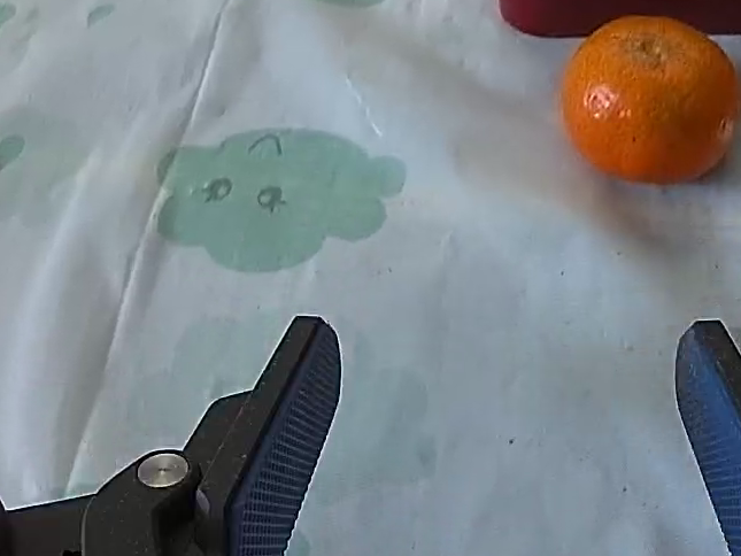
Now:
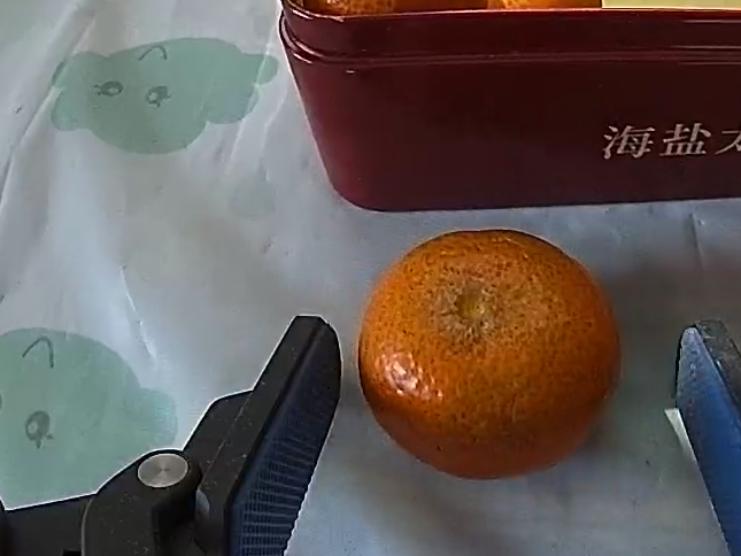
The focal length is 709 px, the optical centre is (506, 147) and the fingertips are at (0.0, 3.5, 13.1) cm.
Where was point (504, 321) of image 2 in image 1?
[673, 55]
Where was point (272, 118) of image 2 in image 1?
out of view
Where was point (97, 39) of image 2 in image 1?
out of view
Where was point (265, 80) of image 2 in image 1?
out of view
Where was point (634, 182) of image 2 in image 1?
[729, 16]
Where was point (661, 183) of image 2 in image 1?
out of view
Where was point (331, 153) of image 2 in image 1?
out of view
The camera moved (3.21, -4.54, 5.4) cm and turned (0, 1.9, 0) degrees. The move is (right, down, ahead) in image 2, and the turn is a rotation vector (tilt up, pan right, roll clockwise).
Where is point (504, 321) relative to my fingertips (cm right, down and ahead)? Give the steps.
Same point in image 1: (673, 55)
Lens distortion: small
With the camera's turn undone = (673, 55) rotated by (0, -1.9, 0) degrees = (648, 56)
Disparity in y = 56 - 321 = -265 px
Pixels from centre = 56 - 147 = -91 px
Depth = (focal length * move down - pixels from centre * move ahead) / disparity = (709 * (-4.54) - (-91) * 5.4) / (-265) = (-3218.86 - (-491.4)) / (-265) = -2727.46 / (-265) = 10.3 cm
Right of the camera = (x - centre x) * depth / focal length = (504 - 506) * 10.3 / 709 = 0.0 cm
Down from the camera = (y - centre y) * depth / focal length = (321 - 147) * 10.3 / 709 = 2.5 cm
Offset = (right, down, depth) - fingertips = (0.0, 2.5, 10.3) - (0.0, 3.5, 13.1) = (0.0, -1.0, -2.8) cm
Between the fingers? maybe
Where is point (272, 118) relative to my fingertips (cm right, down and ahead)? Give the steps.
Same point in image 1: out of view, so can't triangulate
Estimated depth: about 16.7 cm
Right of the camera: about -5.7 cm
Down from the camera: about -0.7 cm
Offset = (right, down, depth) - fingertips = (-5.7, -0.7, 16.7) - (0.0, 3.5, 13.1) = (-5.7, -4.2, 3.6) cm
Between the fingers? no
